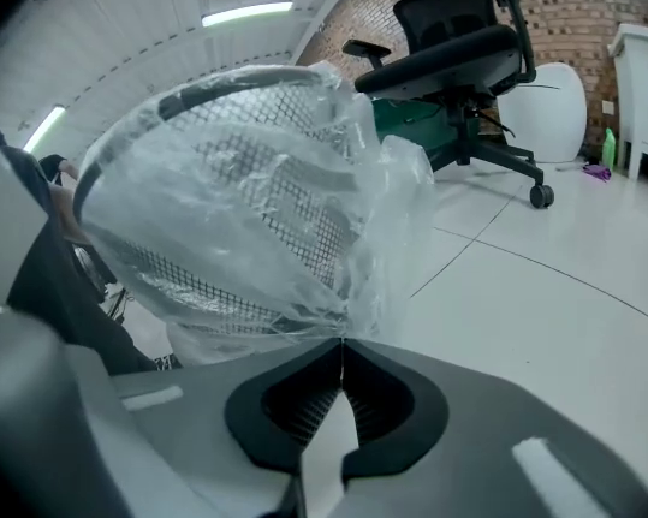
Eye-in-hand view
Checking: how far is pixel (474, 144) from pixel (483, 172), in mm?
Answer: 252 mm
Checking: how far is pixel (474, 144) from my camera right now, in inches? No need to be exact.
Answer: 17 in
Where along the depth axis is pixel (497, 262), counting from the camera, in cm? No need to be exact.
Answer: 24 cm
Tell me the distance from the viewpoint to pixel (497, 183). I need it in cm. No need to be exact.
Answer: 47 cm
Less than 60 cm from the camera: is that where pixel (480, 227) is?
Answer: yes
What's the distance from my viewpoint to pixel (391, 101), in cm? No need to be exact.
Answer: 61 cm
